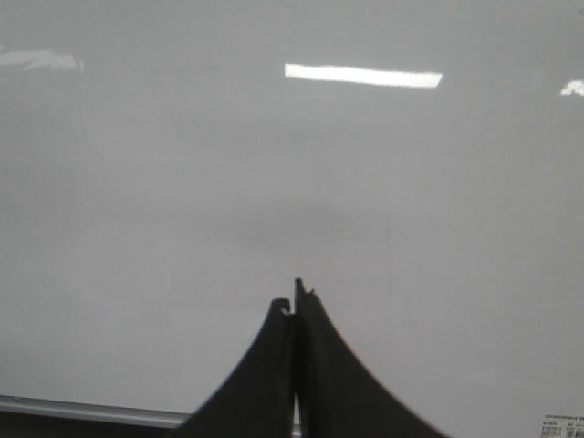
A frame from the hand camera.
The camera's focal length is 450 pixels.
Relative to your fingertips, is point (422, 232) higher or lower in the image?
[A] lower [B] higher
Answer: B
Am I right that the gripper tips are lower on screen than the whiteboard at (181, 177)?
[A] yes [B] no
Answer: A
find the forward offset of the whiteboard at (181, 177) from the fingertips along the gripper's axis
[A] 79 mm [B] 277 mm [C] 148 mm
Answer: B
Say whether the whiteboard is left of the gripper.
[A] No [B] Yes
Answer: B
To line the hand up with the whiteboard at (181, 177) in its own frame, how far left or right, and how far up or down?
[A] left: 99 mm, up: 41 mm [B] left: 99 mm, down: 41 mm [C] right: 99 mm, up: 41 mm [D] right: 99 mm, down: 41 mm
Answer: B
